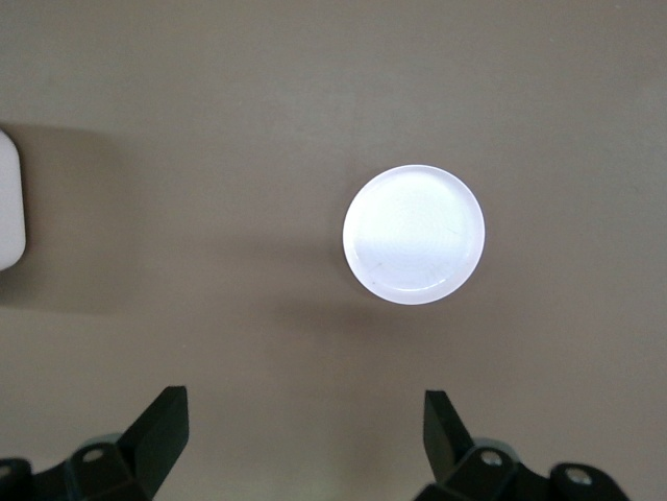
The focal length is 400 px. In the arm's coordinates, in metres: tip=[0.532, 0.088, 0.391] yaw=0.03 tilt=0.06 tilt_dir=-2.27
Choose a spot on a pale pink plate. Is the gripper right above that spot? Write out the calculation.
Pale pink plate: pixel (414, 234)
Spot straight below the gripper: (336, 249)
Error right in the image ≈ 0.105 m
Error up in the image ≈ 0.021 m
Image right, in the arm's axes = (cos(yaw), sin(yaw)) = (cos(0.03), sin(0.03)) = (1.000, 0.030)
Image up, in the arm's axes = (-sin(yaw), cos(yaw)) = (-0.030, 1.000)
Move = error right × image right + error up × image up = 0.105 × (1.000, 0.030) + 0.021 × (-0.030, 1.000) = (0.104, 0.024) m
Target = tip + move = (0.532, 0.088) + (0.104, 0.024) = (0.636, 0.112) m
Length of the move = √(0.104² + 0.024²) = 0.107 m
Lined up (within 0.02 m)? 0.107 ≥ 0.02, so no
